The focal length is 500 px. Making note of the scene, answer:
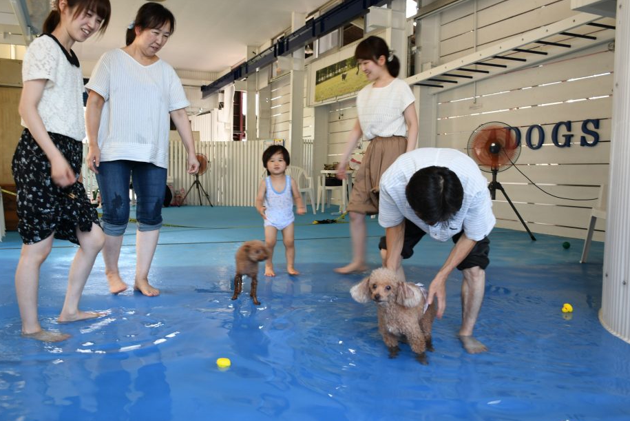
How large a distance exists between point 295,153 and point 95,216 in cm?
1074

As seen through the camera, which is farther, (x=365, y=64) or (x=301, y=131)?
(x=301, y=131)

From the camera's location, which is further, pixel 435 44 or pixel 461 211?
pixel 435 44

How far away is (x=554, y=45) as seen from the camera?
21.2 ft

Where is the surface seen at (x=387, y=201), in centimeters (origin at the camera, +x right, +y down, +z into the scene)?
(36, -4, 248)

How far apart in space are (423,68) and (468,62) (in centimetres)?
229

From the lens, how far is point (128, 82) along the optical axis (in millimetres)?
3133

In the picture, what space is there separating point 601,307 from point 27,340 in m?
3.18

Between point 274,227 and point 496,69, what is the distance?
535 cm

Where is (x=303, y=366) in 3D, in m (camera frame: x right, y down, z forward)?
(-0.05, 0.67, 2.17)

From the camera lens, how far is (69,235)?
2.57 metres

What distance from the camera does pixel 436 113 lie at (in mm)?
9444

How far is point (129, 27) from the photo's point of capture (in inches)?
129

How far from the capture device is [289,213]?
434 centimetres

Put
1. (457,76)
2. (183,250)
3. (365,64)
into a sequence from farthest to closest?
(457,76) > (183,250) > (365,64)

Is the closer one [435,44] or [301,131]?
[435,44]

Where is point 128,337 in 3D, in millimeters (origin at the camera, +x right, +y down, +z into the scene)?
(-935, 637, 2496)

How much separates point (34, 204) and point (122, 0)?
37.7ft

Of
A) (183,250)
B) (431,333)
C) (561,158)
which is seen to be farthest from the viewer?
(561,158)

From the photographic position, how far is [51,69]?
91.4 inches

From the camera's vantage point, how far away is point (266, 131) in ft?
57.6

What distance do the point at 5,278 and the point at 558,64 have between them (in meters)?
7.08

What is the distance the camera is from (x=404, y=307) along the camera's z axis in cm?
224
